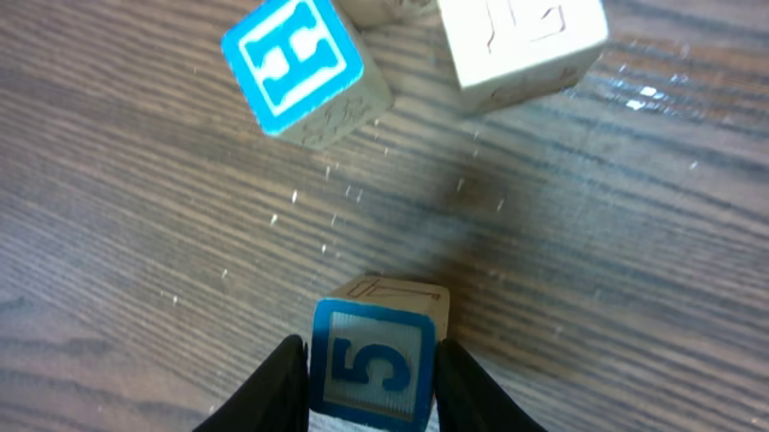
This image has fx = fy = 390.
**In a horizontally mirrored copy of this shot, the blue-faced cube at (380, 323) sits on which side of the white cube at (526, 43), left or right?**
right

**Along the camera's left-right direction, which way would the blue-faced cube at (380, 323) have to move to get closer to the white cube at (526, 43): left or right?**
right

